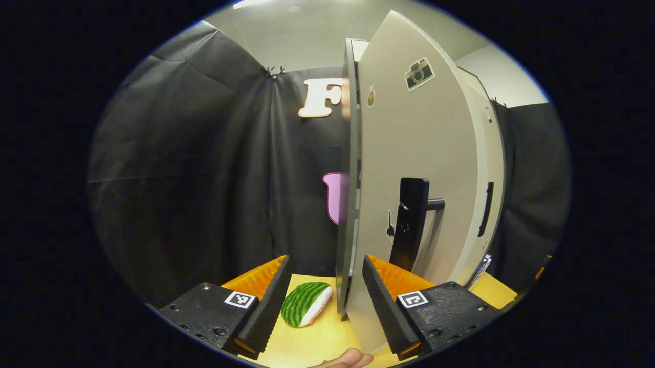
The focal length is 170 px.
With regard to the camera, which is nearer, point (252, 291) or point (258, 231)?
point (252, 291)

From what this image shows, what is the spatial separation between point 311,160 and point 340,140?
17.9 cm

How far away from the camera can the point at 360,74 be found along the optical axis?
274mm

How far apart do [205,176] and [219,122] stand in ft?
0.730

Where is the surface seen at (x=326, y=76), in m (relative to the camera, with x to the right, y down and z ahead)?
(-0.004, -0.698, 0.722)

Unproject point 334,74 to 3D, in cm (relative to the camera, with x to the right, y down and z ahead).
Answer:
(4.2, -70.8, 71.1)

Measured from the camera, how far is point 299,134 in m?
0.781

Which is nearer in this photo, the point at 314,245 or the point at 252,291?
the point at 252,291

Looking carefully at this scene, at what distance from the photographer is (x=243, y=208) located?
638 millimetres

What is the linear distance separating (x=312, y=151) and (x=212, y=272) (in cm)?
75.1

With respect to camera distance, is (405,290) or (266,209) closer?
(405,290)

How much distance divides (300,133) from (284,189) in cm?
33.5

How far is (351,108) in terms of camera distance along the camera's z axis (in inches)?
11.64

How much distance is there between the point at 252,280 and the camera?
84 mm

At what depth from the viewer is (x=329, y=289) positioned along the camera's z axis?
522mm

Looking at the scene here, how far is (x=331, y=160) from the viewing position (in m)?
0.769

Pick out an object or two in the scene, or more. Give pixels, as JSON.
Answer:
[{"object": "yellow table", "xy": [317, 342]}]

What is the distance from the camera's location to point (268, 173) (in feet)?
2.652
